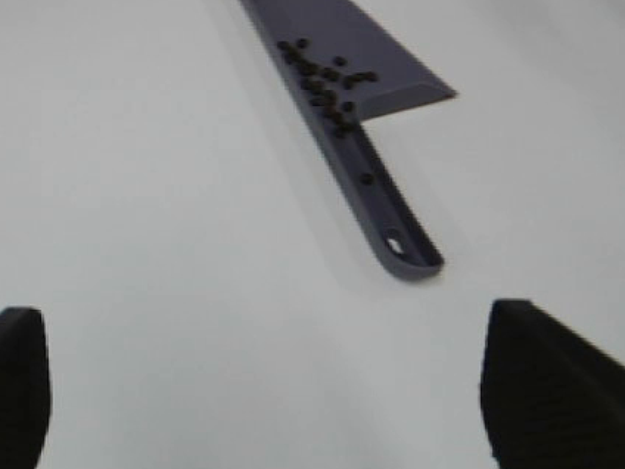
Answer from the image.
Q: How far would I have to move to get from point [335, 106] to point [215, 384] in a straight line?
1: 0.088 m
2: 0.219 m
3: 0.139 m
4: 0.346 m
A: 2
Q: What is the true 3D distance from point [423, 360] to point [575, 136]?
1: 0.054 m
2: 0.207 m
3: 0.085 m
4: 0.133 m
A: 2
Q: I want to know how far point [283, 213] is from the camera.
1: 0.254 m
2: 0.840 m
3: 0.462 m
A: 3
Q: What's the distance to point [423, 360] from the camera position?
1: 0.763 m
2: 2.746 m
3: 0.402 m
4: 1.447 m
A: 3
Q: At what distance from the camera does point [215, 384] appear?
1: 0.244 m
2: 0.392 m
3: 0.152 m
4: 0.629 m
A: 2
